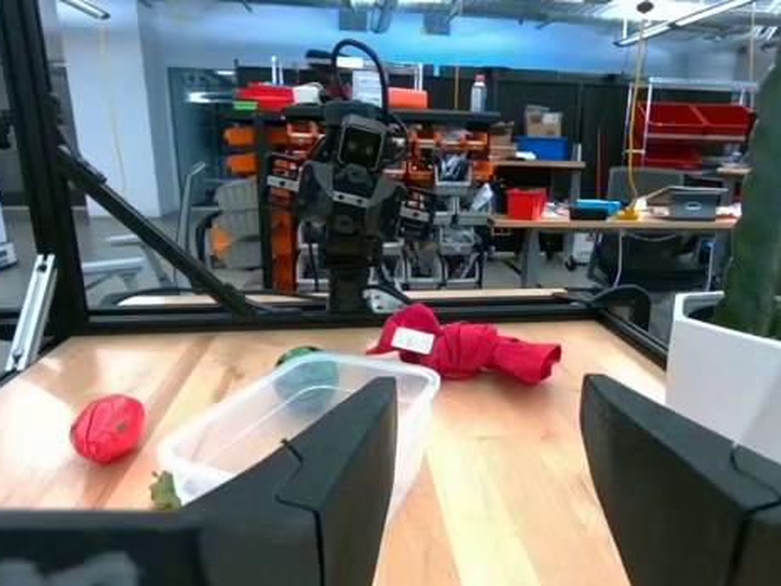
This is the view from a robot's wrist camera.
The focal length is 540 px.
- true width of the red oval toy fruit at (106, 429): 0.058 meters.
